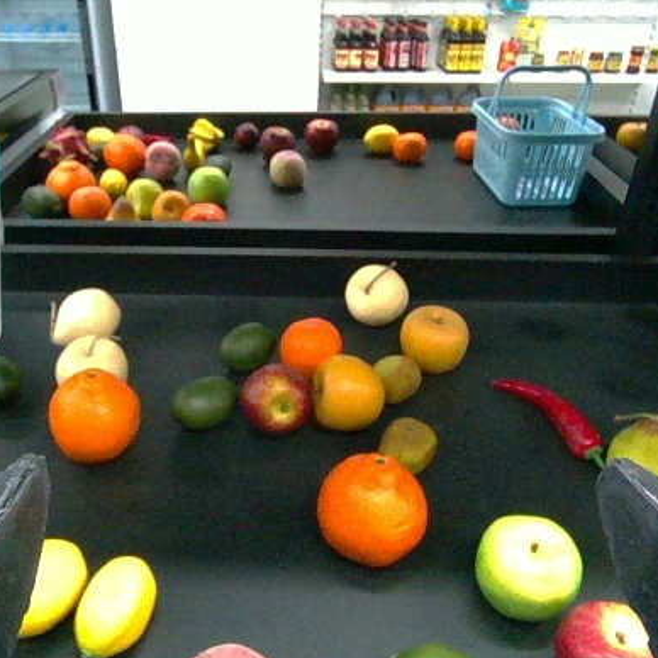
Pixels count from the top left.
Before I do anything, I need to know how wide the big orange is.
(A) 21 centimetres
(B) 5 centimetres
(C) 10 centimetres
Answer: C
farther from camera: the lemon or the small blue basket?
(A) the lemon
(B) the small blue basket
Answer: B
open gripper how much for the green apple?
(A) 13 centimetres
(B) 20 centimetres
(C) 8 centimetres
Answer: C
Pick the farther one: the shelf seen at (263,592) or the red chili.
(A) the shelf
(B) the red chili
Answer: B
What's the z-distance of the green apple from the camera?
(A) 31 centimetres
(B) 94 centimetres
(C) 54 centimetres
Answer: C
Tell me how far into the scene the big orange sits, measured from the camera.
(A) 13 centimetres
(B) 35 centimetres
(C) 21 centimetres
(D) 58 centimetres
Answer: D
